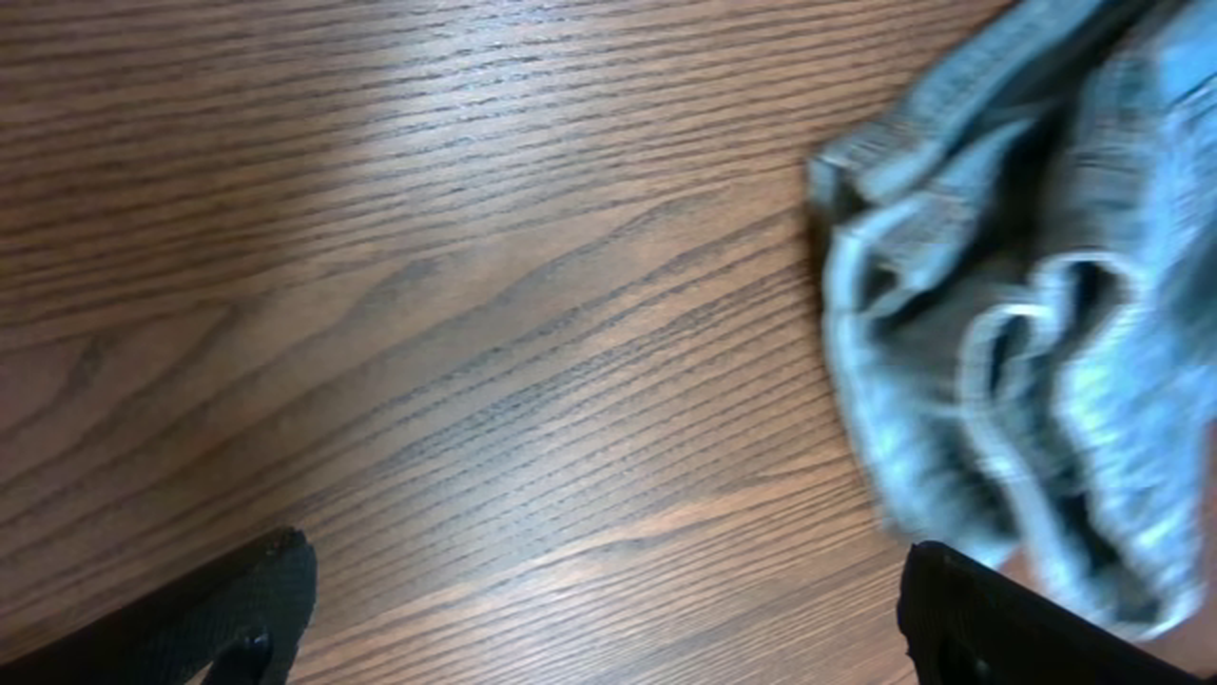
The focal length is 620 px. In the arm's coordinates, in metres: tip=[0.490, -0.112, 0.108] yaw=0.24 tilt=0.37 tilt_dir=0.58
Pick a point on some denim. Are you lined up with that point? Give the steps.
Denim: at (1016, 198)
Spot straight below the gripper: (482, 338)
Offset right in the image ≈ 0.211 m
Offset up in the image ≈ 0.040 m
Image right, in the arm's axes = (cos(yaw), sin(yaw)) = (cos(0.24), sin(0.24)) = (0.971, 0.238)
Image up, in the arm's axes = (-sin(yaw), cos(yaw)) = (-0.238, 0.971)
Move = offset right * image right + offset up * image up = 0.211 * (0.971, 0.238) + 0.040 * (-0.238, 0.971) = (0.195, 0.089) m
Goal = tip + move = (0.490, -0.112) + (0.195, 0.089) = (0.685, -0.023) m
Length of the move = sqrt(0.195^2 + 0.089^2) = 0.214 m
Lined up (within 0.02 m)? 0.214 >= 0.02, so no
